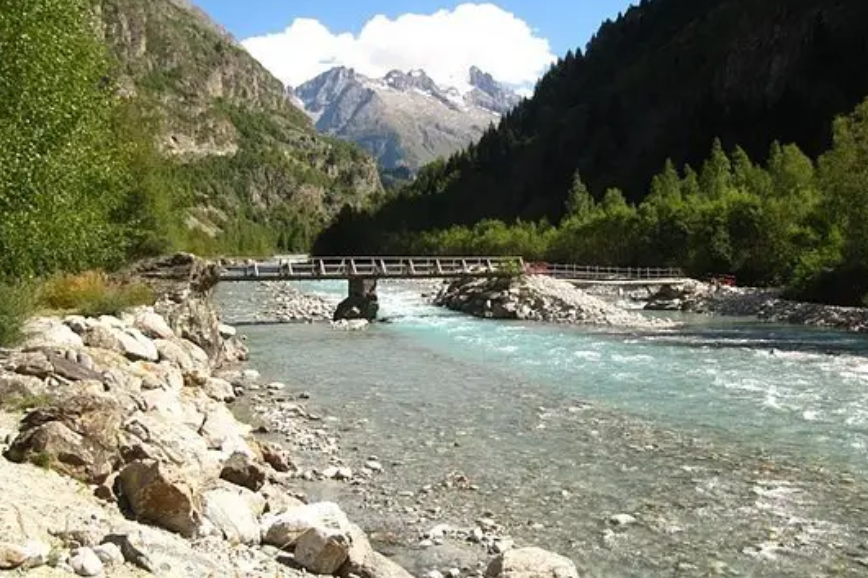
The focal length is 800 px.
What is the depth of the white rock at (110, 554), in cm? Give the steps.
Edge pixels: (94, 553), (122, 553)
True span ≈ 21.5 cm
Span in the image = 122 − 94 = 28 px
Distance from the camera = focal length × true span / span in the image = 800 × 21.5 / 28 = 614.3 cm
